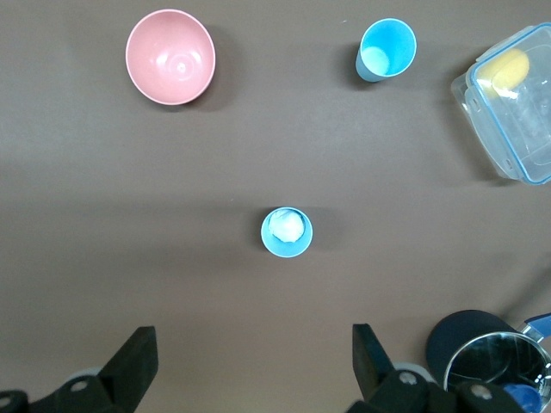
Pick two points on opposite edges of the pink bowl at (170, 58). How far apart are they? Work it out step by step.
Physical size ≈ 13.1 cm
Edges: (126, 57), (214, 57)
Apparent size = 214 - 126 = 88 px
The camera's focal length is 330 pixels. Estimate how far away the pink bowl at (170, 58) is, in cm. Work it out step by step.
Depth = focal length * physical size / apparent size = 330 * 13.1 / 88 = 49.1 cm
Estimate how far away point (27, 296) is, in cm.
60.9
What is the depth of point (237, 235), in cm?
58.1
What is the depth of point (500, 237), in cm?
56.8
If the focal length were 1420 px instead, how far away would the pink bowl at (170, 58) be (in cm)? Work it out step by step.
Depth = focal length * physical size / apparent size = 1420 * 13.1 / 88 = 211.4 cm
